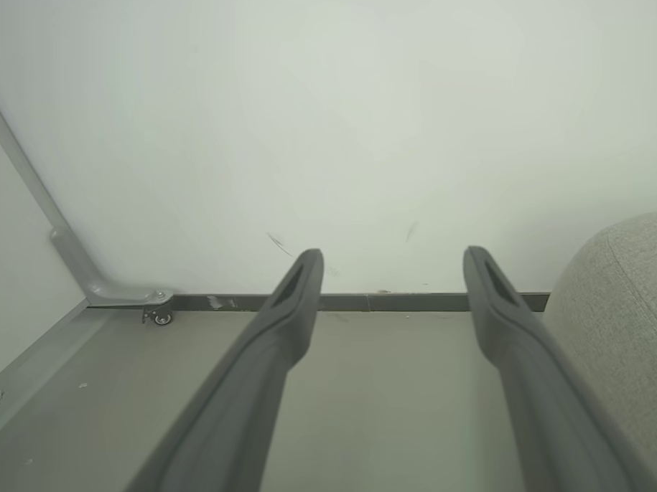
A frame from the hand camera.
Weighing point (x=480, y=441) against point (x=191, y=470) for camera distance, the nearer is point (x=191, y=470).
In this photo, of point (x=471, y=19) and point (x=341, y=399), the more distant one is point (x=341, y=399).
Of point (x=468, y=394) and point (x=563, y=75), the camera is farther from point (x=468, y=394).
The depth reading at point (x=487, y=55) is 18.9in.
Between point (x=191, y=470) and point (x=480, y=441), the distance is 22.0in.
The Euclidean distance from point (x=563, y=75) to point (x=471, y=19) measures 5.8in.
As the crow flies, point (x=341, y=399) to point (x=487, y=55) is 22.8in.
